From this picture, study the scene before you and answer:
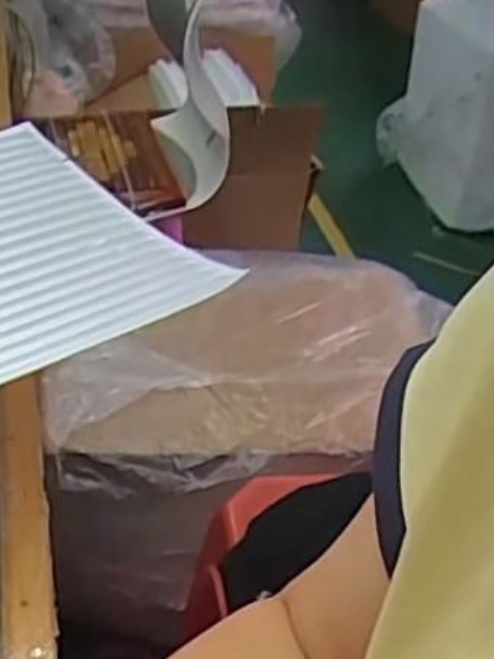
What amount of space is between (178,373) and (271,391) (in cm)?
10.9

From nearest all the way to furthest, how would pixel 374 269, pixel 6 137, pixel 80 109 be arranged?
1. pixel 6 137
2. pixel 374 269
3. pixel 80 109

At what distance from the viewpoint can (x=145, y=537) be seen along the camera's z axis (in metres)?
0.976

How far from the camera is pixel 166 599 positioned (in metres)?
1.050

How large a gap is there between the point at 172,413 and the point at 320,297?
0.986ft

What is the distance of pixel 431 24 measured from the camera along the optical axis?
8.088 ft

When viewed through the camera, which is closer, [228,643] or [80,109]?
[228,643]

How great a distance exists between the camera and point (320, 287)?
3.913 feet

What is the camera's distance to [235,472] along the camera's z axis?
924 mm

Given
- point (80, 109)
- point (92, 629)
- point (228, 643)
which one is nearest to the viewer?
point (228, 643)

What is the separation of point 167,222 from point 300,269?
0.921 ft

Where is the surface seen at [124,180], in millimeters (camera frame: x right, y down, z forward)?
(-200, -240, 1432)

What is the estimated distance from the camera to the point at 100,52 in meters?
2.015

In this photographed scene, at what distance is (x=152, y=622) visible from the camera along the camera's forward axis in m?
1.116

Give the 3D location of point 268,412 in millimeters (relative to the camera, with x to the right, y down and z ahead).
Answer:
(24, 92, 972)

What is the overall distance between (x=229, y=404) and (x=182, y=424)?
2.39 inches

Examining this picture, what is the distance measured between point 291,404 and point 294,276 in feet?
0.871

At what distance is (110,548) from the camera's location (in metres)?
0.994

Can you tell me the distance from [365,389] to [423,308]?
0.620ft

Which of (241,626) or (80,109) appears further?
(80,109)

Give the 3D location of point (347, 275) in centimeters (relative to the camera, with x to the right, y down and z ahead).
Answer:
(13.6, -7.3, 123.0)

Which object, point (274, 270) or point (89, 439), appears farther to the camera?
point (274, 270)

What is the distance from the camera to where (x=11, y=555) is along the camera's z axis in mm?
497
